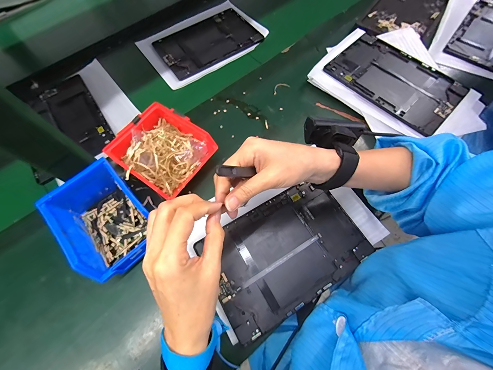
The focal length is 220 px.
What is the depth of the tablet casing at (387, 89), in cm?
44.7
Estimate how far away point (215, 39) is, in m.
0.549
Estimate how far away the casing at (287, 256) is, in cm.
34.3
